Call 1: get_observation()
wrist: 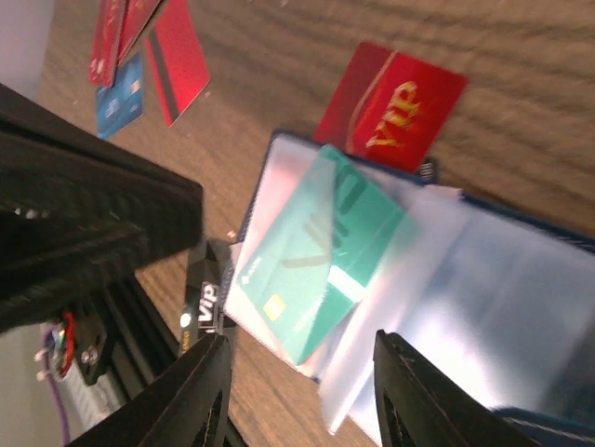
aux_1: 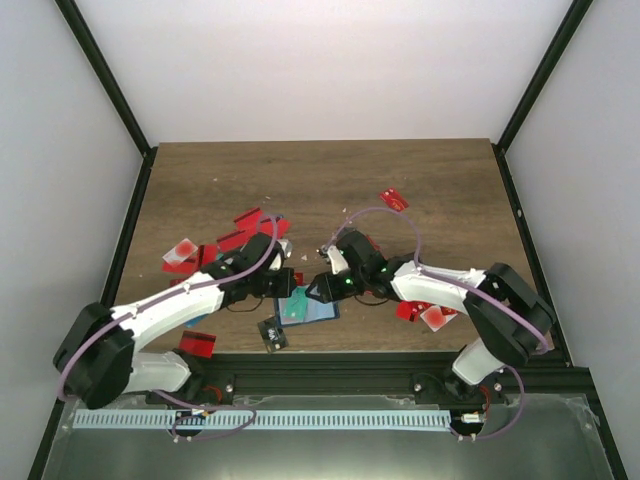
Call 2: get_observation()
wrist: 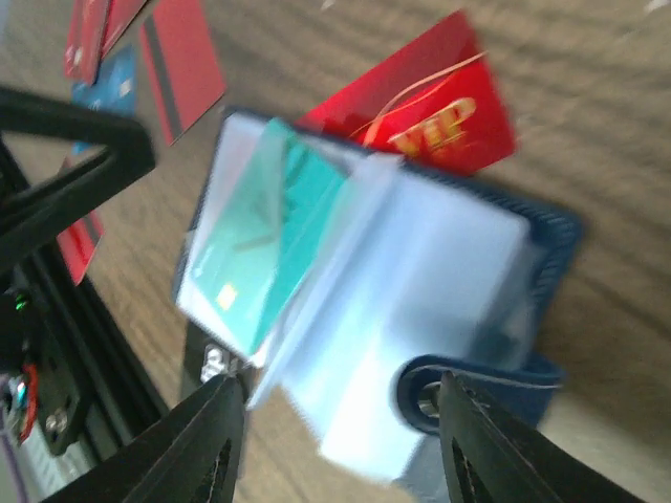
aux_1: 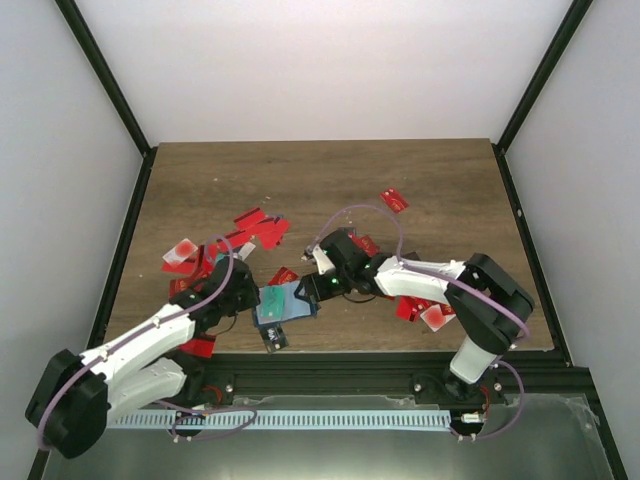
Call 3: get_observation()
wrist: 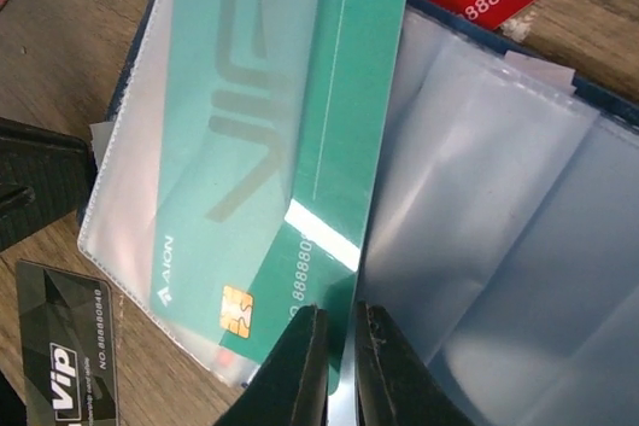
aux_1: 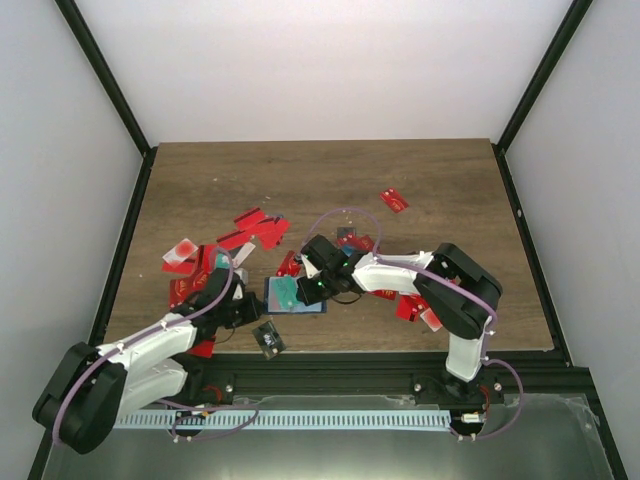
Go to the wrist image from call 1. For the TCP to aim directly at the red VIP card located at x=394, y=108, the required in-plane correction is 3.8 centimeters right and 5.1 centimeters up.
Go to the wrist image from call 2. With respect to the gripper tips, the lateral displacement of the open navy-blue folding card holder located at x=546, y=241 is 5.9 centimeters right.
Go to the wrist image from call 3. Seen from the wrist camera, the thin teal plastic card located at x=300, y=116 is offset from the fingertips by 0.8 centimeters left.
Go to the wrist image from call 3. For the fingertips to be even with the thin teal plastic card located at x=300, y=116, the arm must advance 1.6 centimeters.
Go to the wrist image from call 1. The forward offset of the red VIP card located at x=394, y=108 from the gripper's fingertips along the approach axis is 8.4 centimeters.
